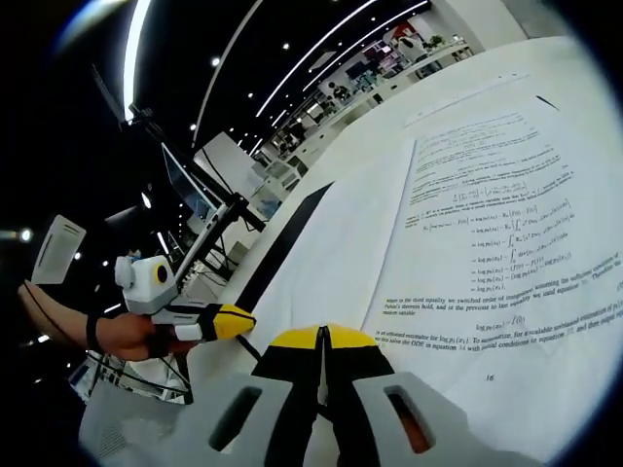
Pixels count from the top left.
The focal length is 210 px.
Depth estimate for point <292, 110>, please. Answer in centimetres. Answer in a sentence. It's about 491.5 centimeters away.
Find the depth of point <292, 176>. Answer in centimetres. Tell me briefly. About 317.7 centimeters.
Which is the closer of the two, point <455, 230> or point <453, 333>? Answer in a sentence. Pretty sure it's point <453, 333>.
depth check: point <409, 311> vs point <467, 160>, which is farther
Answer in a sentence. Point <467, 160> lies farther out.
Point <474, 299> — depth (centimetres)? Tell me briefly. About 7.0 centimeters.
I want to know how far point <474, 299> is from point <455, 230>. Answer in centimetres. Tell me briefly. Somewhere around 4.8 centimeters.
